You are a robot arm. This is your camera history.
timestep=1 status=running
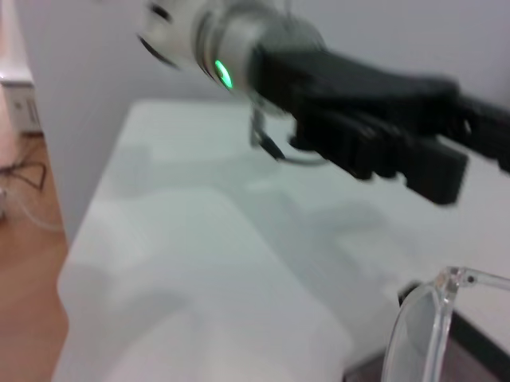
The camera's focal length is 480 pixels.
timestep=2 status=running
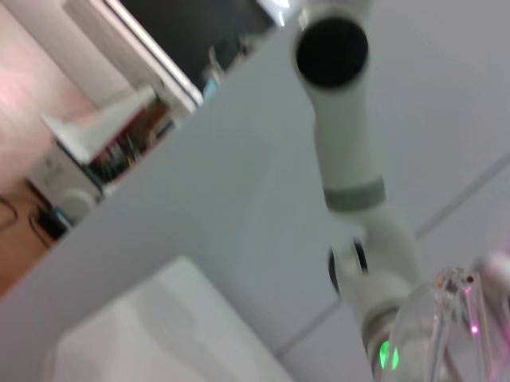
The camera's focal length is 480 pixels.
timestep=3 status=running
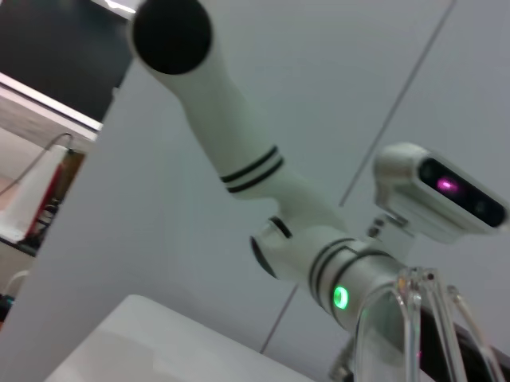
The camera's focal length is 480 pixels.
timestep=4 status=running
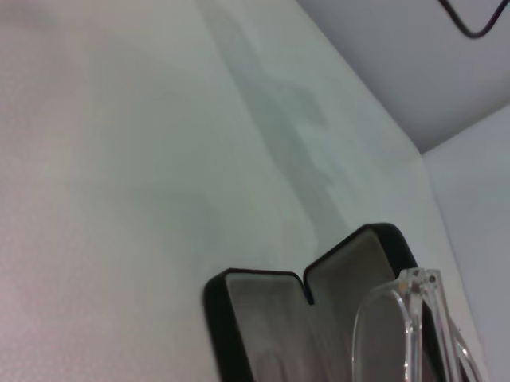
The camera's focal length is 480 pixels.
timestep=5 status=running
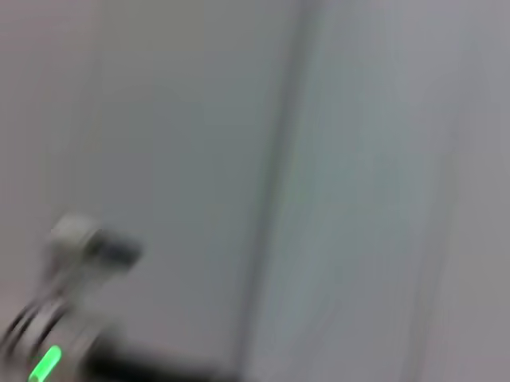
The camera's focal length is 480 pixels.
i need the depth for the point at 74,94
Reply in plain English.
Seen from the camera, the point at 74,94 lies at a depth of 70.1 centimetres.
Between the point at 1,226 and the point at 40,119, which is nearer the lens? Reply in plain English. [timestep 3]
Comparing how far the point at 40,119 and the point at 1,226 are from the camera, the nearer is the point at 1,226.
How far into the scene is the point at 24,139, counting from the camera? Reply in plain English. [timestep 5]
By my estimate, the point at 24,139 is 67.1 centimetres from the camera.
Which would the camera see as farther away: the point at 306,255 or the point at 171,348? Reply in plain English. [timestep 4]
Given the point at 306,255 and the point at 171,348, the farther one from the lens is the point at 306,255.
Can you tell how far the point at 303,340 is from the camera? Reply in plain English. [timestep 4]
The point at 303,340 appears at a camera distance of 25.1 centimetres.
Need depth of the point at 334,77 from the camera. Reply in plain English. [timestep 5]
Relative to the camera, the point at 334,77 sits at a depth of 72.0 centimetres.
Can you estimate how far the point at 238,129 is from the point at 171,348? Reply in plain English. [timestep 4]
Between the point at 171,348 and the point at 238,129, the distance is 16.6 centimetres.
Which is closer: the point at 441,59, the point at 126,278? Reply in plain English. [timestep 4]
Of the two, the point at 441,59 and the point at 126,278, the one nearest the camera is the point at 126,278.
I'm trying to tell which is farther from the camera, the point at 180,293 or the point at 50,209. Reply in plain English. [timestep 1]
For the point at 180,293 versus the point at 50,209, the deeper object is the point at 50,209.
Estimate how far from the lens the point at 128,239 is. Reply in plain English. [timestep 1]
Measured from the camera, the point at 128,239 is 43.0 centimetres away.
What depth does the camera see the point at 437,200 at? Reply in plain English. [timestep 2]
The camera sees the point at 437,200 at a depth of 67.4 centimetres.
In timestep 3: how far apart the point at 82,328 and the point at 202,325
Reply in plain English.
Measured point to point, the point at 82,328 and the point at 202,325 are 16.7 centimetres apart.
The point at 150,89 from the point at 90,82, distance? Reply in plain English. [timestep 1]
Between the point at 150,89 and the point at 90,82, the distance is 8.0 centimetres.
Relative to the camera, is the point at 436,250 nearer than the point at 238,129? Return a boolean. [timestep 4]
False
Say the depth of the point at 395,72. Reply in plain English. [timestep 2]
The depth at the point at 395,72 is 66.4 centimetres.
